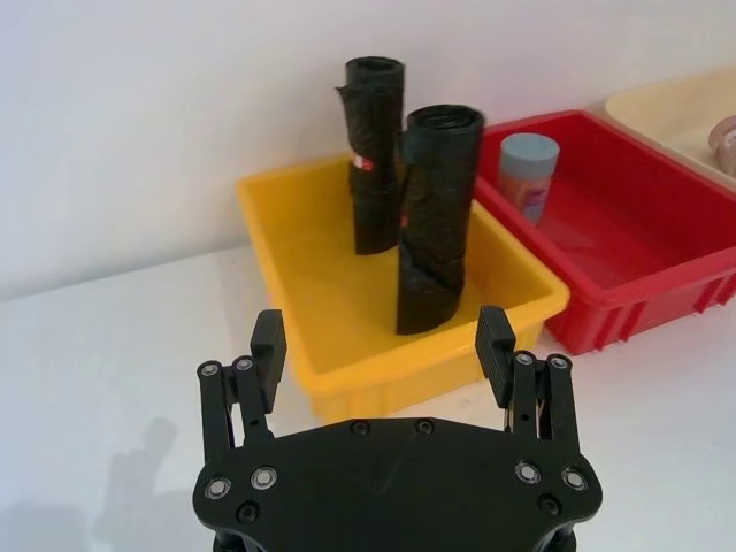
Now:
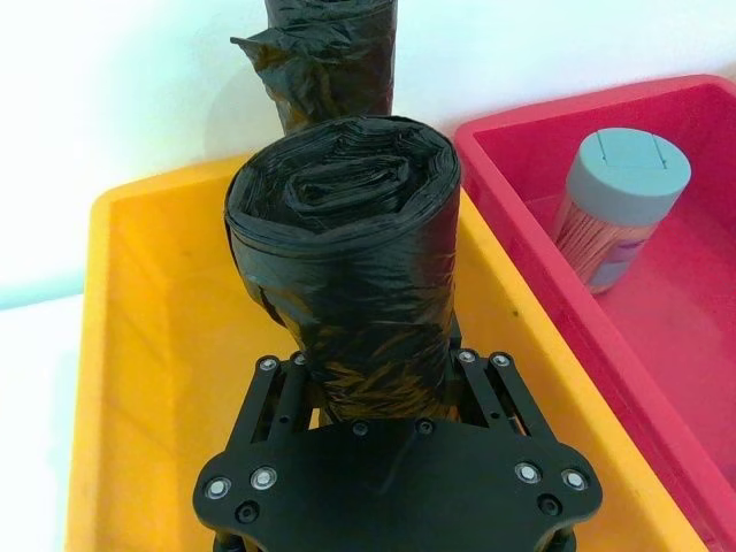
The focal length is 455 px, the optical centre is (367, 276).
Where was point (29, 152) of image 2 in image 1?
[202, 157]
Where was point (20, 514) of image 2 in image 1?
[204, 352]
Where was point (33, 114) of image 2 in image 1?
[211, 135]
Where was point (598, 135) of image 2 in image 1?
[510, 136]
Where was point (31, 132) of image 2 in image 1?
[207, 146]
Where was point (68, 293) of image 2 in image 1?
[196, 256]
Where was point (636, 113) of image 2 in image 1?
[537, 131]
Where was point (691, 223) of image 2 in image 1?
[582, 195]
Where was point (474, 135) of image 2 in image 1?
hidden
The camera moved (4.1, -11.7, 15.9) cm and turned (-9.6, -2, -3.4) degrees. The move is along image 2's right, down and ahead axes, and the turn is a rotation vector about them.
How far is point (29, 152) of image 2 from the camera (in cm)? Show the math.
Match in image 1: (202, 157)
Lens distortion: small
Without the rotation = (202, 157) rotated by (9.6, 2, 3.4) degrees = (220, 63)
Parallax in x = 220 - 29 = 191 px
Pixels from centre = 220 - 367 = -147 px
Depth = (focal length × move right - pixels from centre × move ahead) / parallax = (455 × 4.1 - (-147) × 15.9) / 191 = (1865.5 - (-2337.3)) / 191 = 4202.8 / 191 = 22.0 cm
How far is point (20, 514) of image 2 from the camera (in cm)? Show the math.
Match in image 1: (204, 352)
Lens distortion: small
Without the rotation = (204, 352) rotated by (9.6, 2, 3.4) degrees = (222, 266)
Parallax in y = 266 - 514 = -248 px
Pixels from centre = 266 - 276 = -10 px
Depth = (focal length × move down - pixels from centre × move ahead) / parallax = (455 × (-11.7) - (-10) × 15.9) / (-248) = (-5323.5 - (-159)) / (-248) = -5164.5 / (-248) = 20.8 cm
